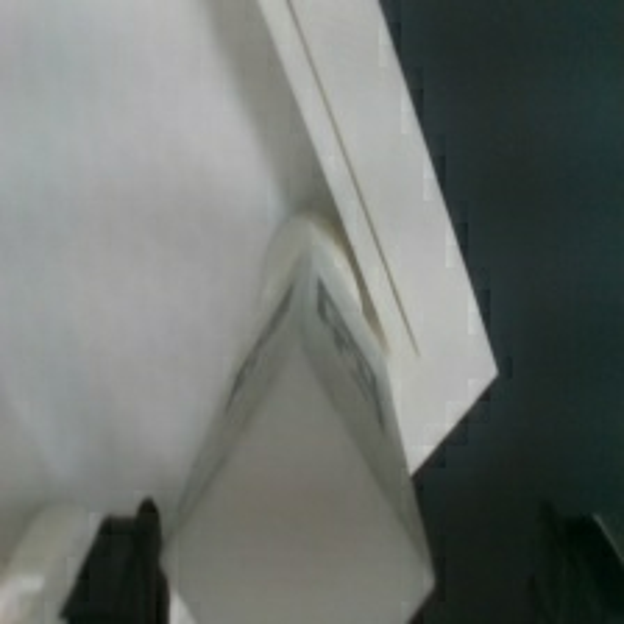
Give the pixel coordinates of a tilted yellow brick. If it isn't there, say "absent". absent
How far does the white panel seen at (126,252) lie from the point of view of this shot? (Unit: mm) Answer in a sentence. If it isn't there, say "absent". The white panel seen at (126,252) sits about 157 mm away.
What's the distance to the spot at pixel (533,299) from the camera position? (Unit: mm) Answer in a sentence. It's about 177 mm away.
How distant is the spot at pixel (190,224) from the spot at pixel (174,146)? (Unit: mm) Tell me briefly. About 16 mm, straight-line.
